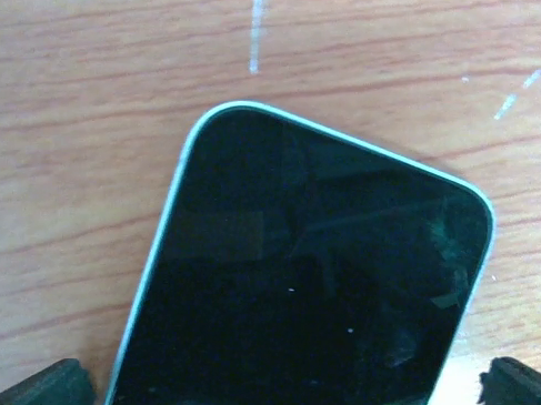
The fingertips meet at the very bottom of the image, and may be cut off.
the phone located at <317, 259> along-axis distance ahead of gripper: 0.5 inches
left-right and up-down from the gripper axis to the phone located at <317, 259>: 0.3 inches to the right, 1.0 inches up
